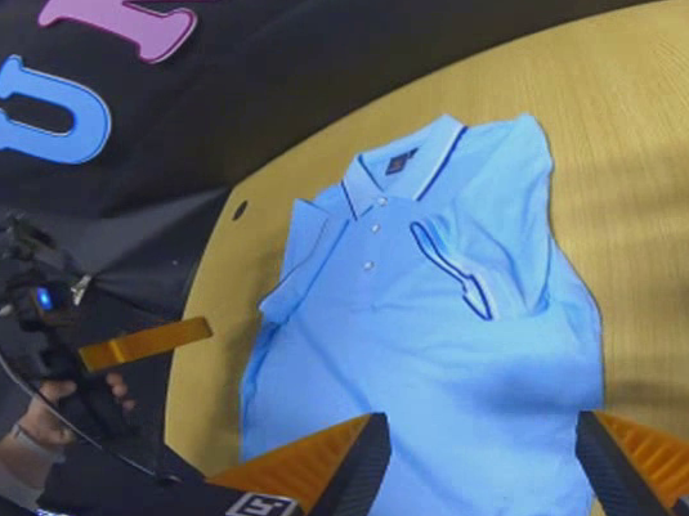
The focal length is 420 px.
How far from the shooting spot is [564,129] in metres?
0.32

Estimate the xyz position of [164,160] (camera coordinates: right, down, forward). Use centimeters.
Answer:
(-38.9, -22.0, 78.2)

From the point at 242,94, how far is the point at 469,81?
1.192 feet

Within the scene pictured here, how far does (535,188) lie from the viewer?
0.975 feet

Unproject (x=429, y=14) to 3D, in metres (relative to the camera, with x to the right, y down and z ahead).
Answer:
(0.085, -0.367, 0.452)

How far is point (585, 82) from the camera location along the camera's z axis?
12.73 inches

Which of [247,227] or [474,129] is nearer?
[474,129]

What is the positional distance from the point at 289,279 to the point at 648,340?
1.419 ft

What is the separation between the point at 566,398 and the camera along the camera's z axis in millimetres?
217

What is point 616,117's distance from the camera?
27.6cm

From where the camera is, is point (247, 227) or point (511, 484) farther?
point (247, 227)

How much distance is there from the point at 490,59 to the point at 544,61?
0.10 m

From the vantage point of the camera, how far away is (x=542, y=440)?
21.6cm

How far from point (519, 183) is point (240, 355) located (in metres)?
0.48

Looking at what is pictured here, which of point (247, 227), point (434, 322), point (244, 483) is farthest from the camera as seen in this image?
point (247, 227)

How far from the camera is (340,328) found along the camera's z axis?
1.389ft

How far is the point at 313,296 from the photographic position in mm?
486

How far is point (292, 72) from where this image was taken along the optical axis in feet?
1.89

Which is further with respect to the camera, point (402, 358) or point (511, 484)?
point (402, 358)

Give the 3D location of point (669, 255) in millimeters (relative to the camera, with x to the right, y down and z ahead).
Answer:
(203, -2, 201)

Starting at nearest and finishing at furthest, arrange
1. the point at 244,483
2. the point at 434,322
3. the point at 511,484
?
1. the point at 244,483
2. the point at 511,484
3. the point at 434,322

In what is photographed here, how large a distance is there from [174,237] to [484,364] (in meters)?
1.00

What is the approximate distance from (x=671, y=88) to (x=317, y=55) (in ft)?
1.54
